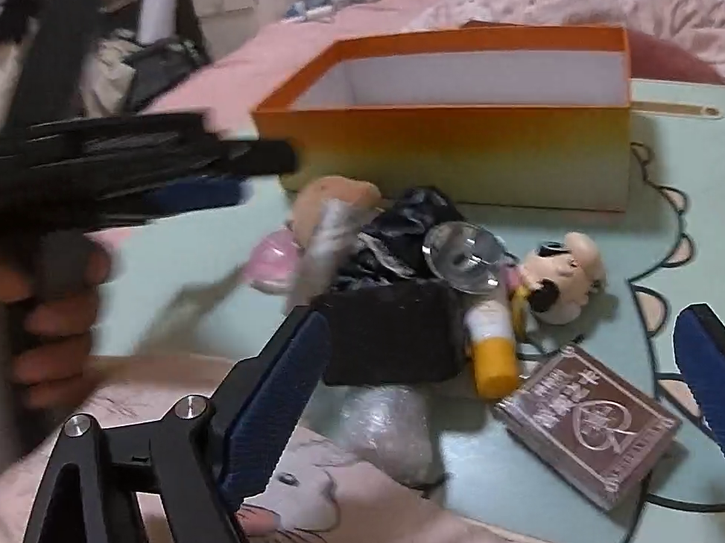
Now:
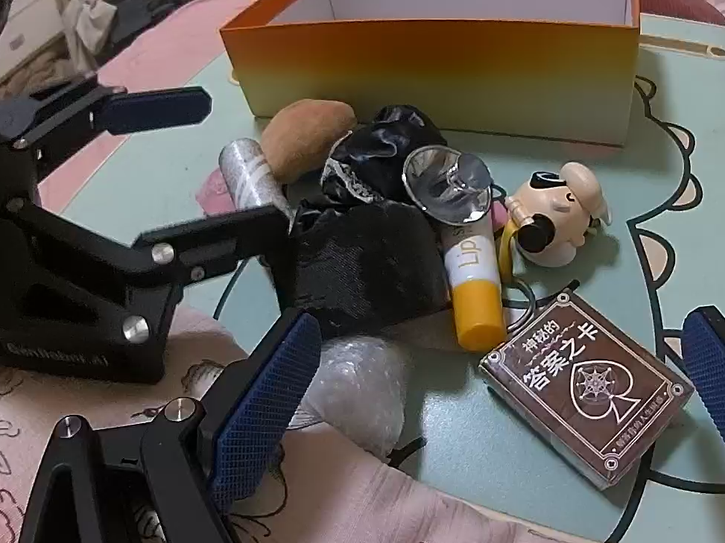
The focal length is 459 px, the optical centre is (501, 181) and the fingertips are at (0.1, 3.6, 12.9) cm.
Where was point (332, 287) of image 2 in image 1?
[363, 342]
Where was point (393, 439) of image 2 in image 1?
[421, 474]
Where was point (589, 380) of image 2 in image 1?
[591, 417]
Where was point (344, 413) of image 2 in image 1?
[378, 453]
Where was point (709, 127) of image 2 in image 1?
[703, 186]
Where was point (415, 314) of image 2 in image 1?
[439, 364]
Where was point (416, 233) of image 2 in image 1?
[438, 295]
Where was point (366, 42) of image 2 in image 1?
[385, 125]
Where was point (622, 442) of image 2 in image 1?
[621, 469]
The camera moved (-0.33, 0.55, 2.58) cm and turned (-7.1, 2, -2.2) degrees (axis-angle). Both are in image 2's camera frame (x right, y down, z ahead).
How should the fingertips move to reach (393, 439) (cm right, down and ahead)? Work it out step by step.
Match in image 1: (421, 474)
Lens distortion: too large to triangulate
Depth: about 12.5 cm
Right of the camera: about -3.4 cm
Down from the camera: about 8.2 cm
From the fingertips = (right, down, depth) - fingertips = (-3.4, 8.2, 12.5) - (0.1, 3.6, 12.9) = (-3.5, 4.6, -0.4) cm
If I closed now, would that point be between the fingertips? no
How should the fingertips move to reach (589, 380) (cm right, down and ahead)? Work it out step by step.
Match in image 1: (591, 417)
Lens distortion: too large to triangulate
Depth: about 12.7 cm
Right of the camera: about 2.6 cm
Down from the camera: about 6.0 cm
From the fingertips = (right, down, depth) - fingertips = (2.6, 6.0, 12.7) - (0.1, 3.6, 12.9) = (2.5, 2.4, -0.2) cm
If I closed now, would that point be between the fingertips? no
